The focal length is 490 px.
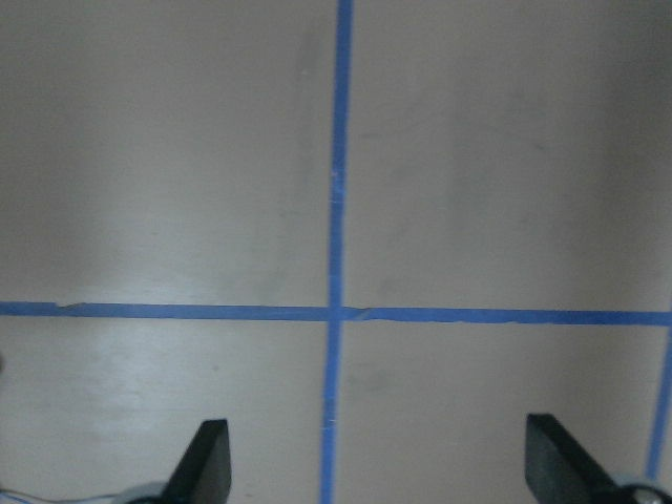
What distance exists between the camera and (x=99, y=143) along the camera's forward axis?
0.32 metres

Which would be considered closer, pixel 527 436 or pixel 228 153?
pixel 527 436

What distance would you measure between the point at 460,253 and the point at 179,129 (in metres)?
0.20

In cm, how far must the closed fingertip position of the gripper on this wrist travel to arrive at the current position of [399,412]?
20.0

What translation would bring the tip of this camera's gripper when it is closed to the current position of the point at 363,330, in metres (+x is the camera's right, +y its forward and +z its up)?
(0.006, 0.179, 0.003)

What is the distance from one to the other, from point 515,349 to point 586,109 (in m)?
0.17

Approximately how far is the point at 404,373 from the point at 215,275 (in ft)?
0.48

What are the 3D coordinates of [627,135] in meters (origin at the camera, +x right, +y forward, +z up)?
(0.189, 0.317, 0.076)

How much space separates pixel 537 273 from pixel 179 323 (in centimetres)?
24.8

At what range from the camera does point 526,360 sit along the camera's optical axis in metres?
0.34

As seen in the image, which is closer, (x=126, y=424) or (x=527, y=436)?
(x=527, y=436)

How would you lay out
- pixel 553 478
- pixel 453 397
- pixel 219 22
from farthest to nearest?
pixel 453 397 → pixel 219 22 → pixel 553 478

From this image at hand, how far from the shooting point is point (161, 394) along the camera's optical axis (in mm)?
346

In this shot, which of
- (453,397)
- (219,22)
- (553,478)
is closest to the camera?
(553,478)

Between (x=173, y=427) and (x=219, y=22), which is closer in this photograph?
(x=219, y=22)

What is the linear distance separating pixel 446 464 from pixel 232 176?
0.26m

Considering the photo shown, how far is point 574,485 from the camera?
4.49 inches

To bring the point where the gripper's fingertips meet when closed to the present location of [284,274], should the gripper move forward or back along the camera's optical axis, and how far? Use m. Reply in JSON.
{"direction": "forward", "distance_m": 0.172}

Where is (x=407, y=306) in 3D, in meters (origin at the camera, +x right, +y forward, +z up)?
(0.048, 0.336, -0.037)

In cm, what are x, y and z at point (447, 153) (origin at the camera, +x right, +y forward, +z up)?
(7.1, 31.9, 6.4)

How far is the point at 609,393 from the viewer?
348 millimetres

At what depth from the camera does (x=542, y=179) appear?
32.2cm

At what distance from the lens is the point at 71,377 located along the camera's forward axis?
343mm

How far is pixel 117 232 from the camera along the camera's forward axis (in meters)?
0.33

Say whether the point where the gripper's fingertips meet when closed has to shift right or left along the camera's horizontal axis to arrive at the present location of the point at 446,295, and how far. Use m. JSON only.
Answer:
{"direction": "right", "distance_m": 0.063}

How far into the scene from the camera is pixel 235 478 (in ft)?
1.17

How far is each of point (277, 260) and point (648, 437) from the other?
11.72 inches
